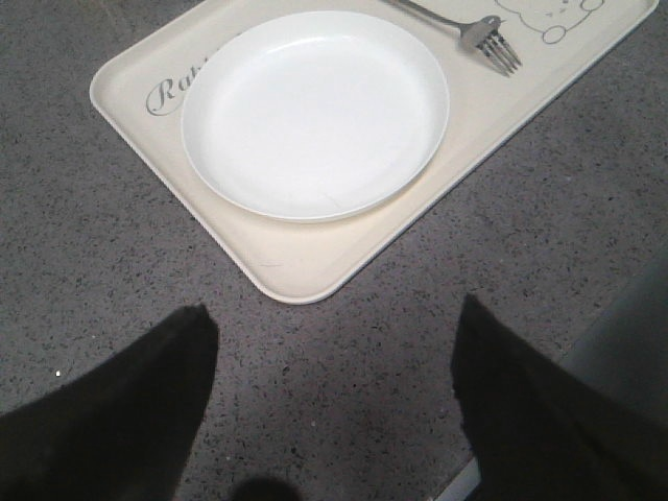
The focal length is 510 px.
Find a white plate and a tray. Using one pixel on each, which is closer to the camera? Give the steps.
White plate: pixel (316, 114), depth: about 37.0 cm
Tray: pixel (297, 261), depth: about 31.6 cm
Depths: 31.6 < 37.0
Answer: tray
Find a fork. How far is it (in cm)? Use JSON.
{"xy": [481, 36], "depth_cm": 37.6}
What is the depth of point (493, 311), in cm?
29.0
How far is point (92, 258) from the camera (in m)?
0.33
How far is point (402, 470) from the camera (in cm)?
25.6
